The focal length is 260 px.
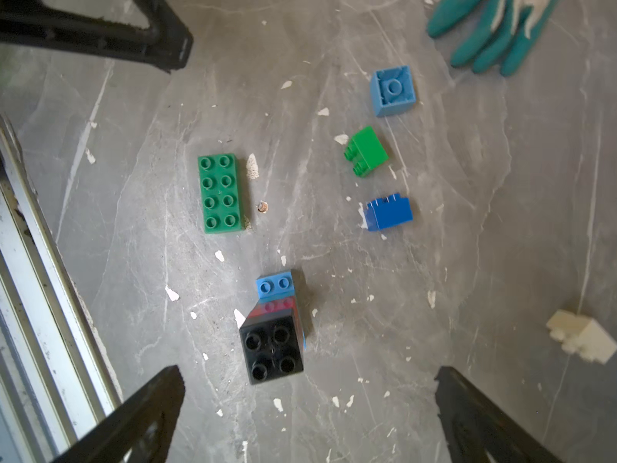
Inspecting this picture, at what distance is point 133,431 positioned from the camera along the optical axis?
0.07 metres

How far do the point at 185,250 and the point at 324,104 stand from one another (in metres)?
0.18

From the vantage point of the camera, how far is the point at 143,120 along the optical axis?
24.1 cm

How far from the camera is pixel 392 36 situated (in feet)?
0.84

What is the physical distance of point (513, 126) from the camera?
262mm

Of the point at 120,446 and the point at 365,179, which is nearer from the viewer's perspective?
the point at 120,446

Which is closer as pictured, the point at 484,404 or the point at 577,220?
the point at 484,404

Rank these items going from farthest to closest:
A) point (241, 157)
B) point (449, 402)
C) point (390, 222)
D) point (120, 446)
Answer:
point (241, 157), point (390, 222), point (449, 402), point (120, 446)

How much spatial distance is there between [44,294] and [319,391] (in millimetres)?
265

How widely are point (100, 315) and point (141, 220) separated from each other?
0.09 metres

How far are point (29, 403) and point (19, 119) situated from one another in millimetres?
238

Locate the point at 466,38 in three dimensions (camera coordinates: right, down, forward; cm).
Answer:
(15.5, -17.8, 26.1)

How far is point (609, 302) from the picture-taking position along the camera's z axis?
264 mm

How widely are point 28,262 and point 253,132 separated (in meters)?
0.23

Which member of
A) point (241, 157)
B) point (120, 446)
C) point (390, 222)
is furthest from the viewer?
point (241, 157)

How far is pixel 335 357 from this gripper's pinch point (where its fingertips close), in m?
0.17

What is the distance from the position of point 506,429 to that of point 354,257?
18.5 cm

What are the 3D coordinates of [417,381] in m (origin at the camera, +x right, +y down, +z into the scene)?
(0.104, 0.134, 0.251)

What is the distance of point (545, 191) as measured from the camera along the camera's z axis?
262 millimetres

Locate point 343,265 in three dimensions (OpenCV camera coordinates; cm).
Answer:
(3.3, 3.0, 24.9)

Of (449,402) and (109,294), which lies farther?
(109,294)

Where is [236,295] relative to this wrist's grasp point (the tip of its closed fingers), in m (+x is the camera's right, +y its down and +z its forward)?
(-0.066, 0.005, 0.148)

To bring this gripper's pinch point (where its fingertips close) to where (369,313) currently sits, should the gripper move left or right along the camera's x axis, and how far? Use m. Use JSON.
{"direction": "right", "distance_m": 0.059}

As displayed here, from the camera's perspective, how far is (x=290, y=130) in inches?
9.79

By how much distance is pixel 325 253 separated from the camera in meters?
0.25

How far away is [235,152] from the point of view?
0.804 ft

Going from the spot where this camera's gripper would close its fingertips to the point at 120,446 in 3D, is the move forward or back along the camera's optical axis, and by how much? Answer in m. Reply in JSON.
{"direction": "back", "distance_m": 0.029}
